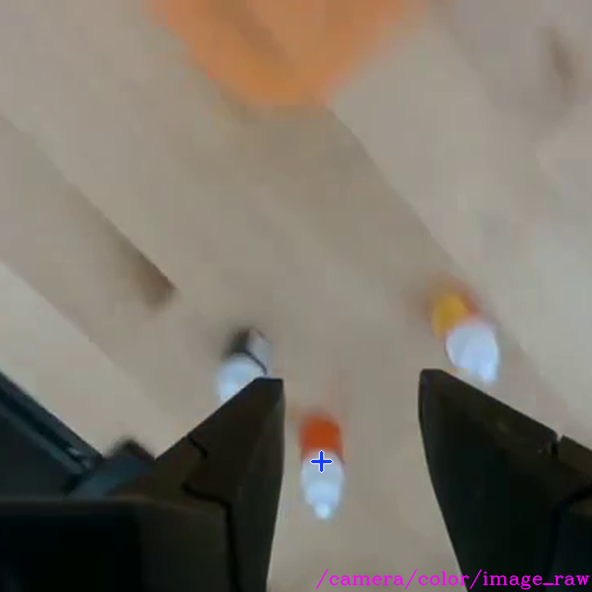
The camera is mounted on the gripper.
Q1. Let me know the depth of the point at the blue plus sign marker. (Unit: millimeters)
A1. Approximately 226 mm.

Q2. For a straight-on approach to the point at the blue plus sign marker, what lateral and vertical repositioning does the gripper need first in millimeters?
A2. 2 mm to the left and 89 mm down, then it's aligned.

